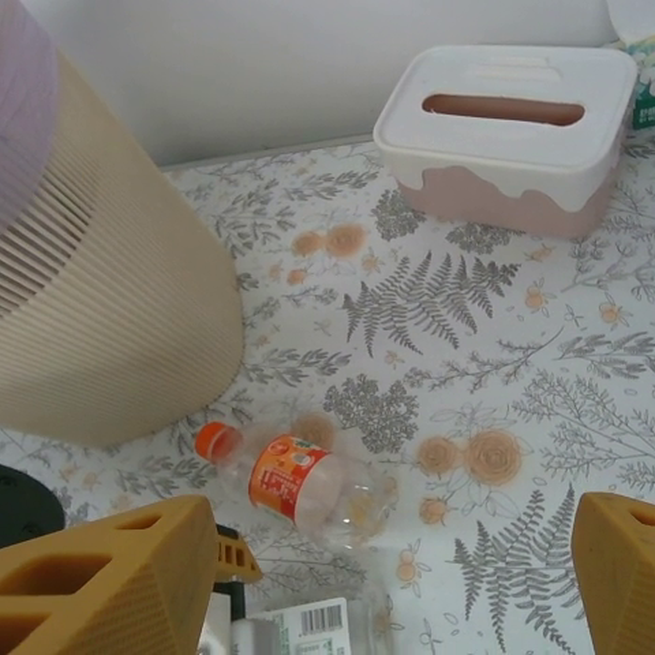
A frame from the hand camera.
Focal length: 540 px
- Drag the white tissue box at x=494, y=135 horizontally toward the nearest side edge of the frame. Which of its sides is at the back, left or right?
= left
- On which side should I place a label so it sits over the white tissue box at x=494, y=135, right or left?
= right
